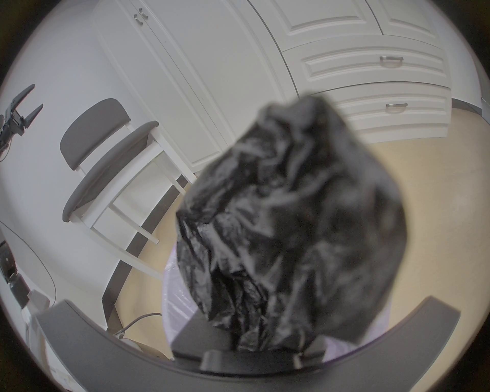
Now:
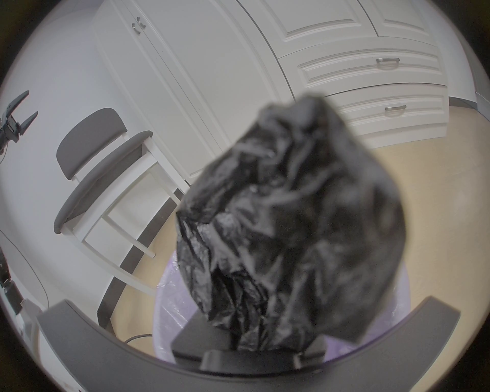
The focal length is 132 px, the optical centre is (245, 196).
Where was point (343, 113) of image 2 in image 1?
[344, 107]
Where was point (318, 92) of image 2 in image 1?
[320, 88]
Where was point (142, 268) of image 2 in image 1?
[147, 253]
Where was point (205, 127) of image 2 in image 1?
[208, 117]
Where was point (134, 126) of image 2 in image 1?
[137, 116]
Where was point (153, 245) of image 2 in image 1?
[157, 231]
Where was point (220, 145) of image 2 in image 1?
[223, 134]
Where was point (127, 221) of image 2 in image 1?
[132, 208]
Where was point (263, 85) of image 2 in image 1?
[266, 77]
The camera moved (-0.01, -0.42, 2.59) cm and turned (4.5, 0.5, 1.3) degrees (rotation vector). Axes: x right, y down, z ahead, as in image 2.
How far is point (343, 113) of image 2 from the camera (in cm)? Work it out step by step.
Match in image 1: (344, 107)
Lens distortion: too large to triangulate
Depth by eye ≈ 36.8 cm
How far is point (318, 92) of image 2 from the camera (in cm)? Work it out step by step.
Match in image 1: (320, 88)
Lens distortion: too large to triangulate
Depth by eye ≈ 35.4 cm
